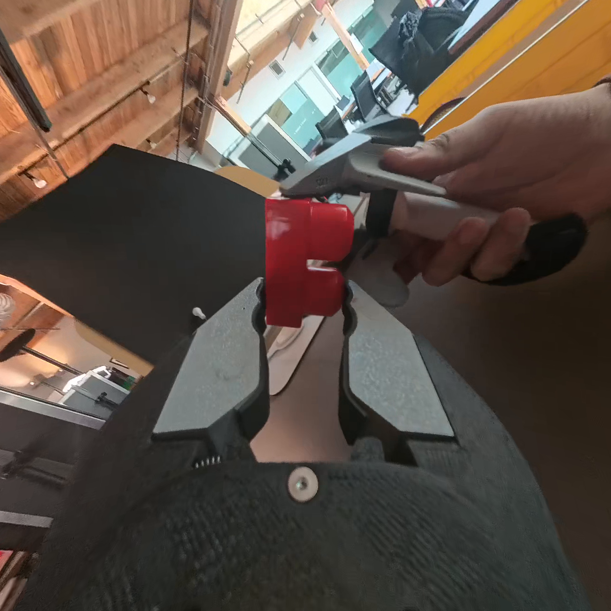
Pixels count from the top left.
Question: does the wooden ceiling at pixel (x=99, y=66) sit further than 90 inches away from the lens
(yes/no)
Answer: yes

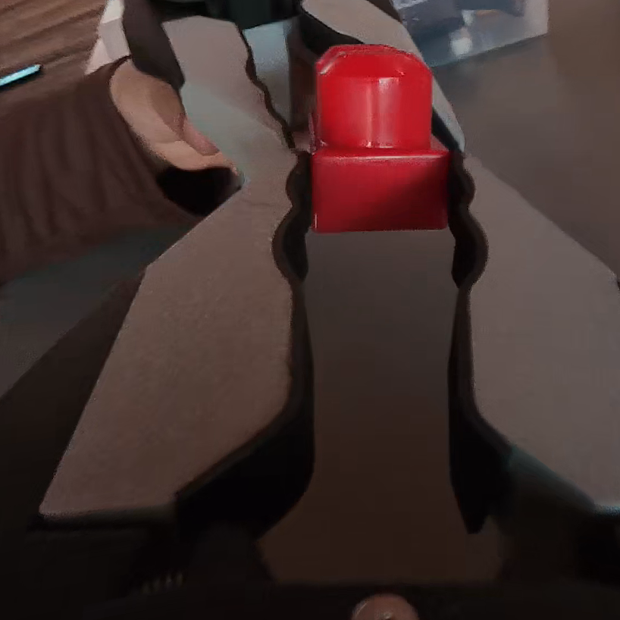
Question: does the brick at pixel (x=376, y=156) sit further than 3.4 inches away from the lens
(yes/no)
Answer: yes

